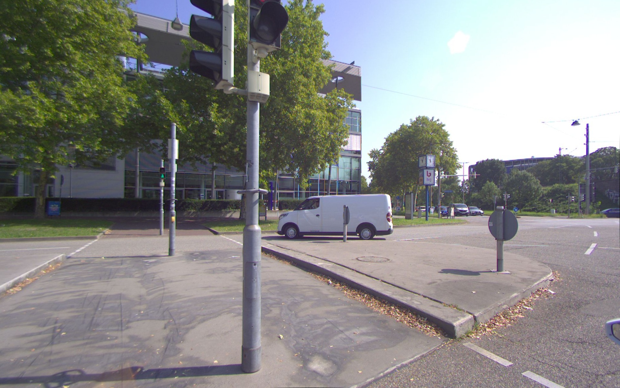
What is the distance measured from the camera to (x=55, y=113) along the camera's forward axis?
15568 millimetres

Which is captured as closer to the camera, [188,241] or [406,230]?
[188,241]

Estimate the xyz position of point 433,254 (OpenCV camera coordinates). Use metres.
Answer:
(2.87, 1.33, 7.54)

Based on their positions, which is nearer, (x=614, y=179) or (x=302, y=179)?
(x=302, y=179)

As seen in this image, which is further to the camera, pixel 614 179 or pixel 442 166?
pixel 614 179

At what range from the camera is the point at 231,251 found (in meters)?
9.09

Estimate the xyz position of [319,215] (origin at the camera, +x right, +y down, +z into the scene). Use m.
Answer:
(0.31, 0.78, 13.63)

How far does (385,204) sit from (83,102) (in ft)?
50.8

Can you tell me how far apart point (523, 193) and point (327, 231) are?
65088 millimetres

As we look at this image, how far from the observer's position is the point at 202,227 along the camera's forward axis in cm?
1842

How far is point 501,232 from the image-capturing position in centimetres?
613

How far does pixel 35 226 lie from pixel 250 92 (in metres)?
18.8

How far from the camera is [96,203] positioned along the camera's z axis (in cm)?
2629

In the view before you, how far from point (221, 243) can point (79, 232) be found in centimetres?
738

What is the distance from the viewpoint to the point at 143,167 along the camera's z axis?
3916 cm

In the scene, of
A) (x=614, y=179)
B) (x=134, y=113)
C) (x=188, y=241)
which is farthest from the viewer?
(x=614, y=179)

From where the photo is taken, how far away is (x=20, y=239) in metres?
12.5

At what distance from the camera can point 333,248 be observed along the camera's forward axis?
8.75 m

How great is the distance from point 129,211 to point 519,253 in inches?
1101

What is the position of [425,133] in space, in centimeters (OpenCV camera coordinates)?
(1709, -906, 4798)

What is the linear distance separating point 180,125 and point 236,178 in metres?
33.4

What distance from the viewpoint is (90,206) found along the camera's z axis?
26.0 meters

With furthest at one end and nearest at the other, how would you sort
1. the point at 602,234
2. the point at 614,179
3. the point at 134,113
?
the point at 614,179 → the point at 134,113 → the point at 602,234
